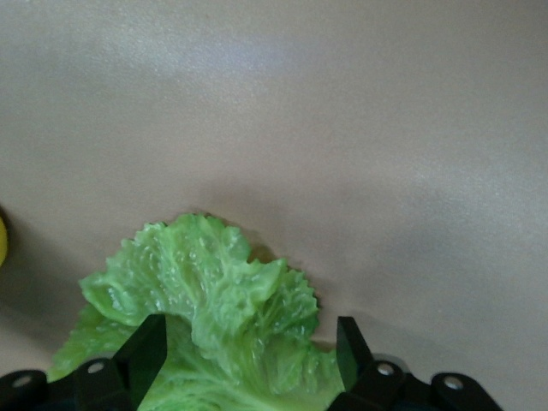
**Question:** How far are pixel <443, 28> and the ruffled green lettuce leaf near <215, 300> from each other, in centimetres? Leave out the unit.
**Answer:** 14.7

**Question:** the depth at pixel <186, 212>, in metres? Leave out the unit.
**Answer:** 0.149

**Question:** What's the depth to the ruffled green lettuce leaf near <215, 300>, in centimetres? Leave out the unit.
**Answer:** 13.9

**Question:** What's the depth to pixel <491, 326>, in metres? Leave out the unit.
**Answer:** 0.160

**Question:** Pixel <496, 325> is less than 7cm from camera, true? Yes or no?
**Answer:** no

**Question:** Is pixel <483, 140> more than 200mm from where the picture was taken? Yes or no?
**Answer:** no

